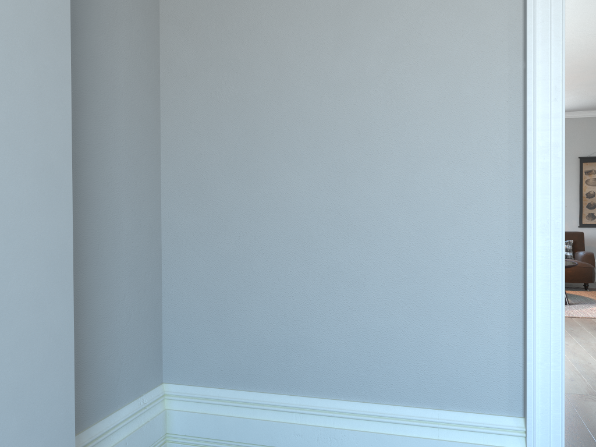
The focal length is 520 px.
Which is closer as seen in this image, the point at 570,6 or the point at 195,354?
the point at 195,354

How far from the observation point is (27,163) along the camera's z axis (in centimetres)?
124

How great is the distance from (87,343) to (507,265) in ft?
5.17

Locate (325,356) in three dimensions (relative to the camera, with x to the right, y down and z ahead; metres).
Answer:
(0.11, 0.57, 2.14)

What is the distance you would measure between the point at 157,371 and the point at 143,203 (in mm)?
759

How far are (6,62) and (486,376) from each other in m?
1.86

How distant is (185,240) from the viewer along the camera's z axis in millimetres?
2317

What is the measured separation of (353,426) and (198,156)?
1316 mm

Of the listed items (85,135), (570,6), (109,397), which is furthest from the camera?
(570,6)

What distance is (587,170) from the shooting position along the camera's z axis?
8.28 m

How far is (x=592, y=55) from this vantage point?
531cm

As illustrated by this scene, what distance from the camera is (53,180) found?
1.32 metres

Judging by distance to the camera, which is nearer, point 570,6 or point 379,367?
point 379,367

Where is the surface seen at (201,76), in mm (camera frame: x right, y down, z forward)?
(-429, -636, 2285)

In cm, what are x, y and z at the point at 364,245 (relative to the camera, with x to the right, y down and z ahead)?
(27, 10, 209)

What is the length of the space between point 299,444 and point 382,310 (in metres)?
0.66

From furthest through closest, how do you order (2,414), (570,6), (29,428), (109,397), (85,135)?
(570,6)
(109,397)
(85,135)
(29,428)
(2,414)

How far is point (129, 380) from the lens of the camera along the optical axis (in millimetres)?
2112

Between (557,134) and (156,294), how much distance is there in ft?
5.77

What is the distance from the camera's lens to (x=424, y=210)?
2.03 metres

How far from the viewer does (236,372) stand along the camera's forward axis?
2257 millimetres

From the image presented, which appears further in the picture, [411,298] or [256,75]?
[256,75]

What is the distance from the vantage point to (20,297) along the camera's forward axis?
122 cm
